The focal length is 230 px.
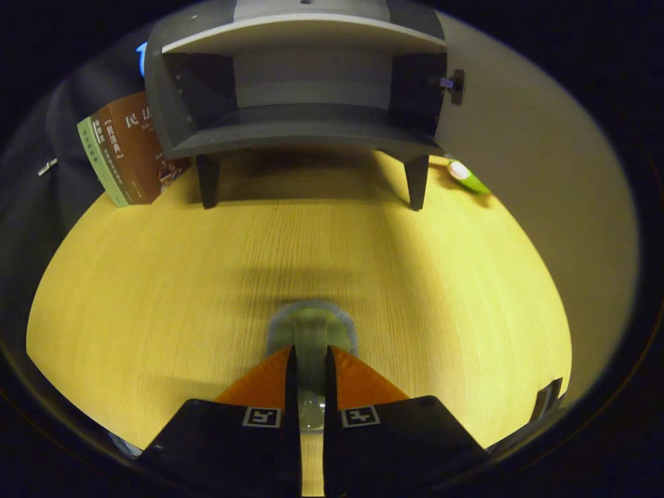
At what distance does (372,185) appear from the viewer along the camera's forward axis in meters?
0.385

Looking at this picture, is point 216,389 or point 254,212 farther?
point 254,212

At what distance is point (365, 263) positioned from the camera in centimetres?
27.3

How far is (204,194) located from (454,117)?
1.260ft

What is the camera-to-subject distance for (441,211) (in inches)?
13.89

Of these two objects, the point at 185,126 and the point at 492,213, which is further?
the point at 492,213

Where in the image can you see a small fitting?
(456, 86)

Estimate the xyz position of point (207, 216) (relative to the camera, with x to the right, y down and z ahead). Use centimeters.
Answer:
(-19.7, -6.1, 31.9)

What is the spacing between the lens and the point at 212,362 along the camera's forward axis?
7.28 inches

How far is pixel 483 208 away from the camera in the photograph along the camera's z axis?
38.7cm

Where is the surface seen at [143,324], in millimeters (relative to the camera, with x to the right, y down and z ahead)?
(-238, 109, 198)

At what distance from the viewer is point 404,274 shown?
265 millimetres

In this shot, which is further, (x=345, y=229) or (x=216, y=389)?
(x=345, y=229)

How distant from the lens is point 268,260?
0.887ft

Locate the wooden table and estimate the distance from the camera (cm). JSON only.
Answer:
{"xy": [155, 297], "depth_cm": 22.5}

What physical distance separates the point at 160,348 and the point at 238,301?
0.406 ft

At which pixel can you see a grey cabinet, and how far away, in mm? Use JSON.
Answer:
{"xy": [300, 131], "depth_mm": 249}

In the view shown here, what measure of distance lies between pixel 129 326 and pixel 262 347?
0.198 meters

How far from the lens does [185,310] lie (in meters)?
0.220

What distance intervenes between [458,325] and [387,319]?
0.090m
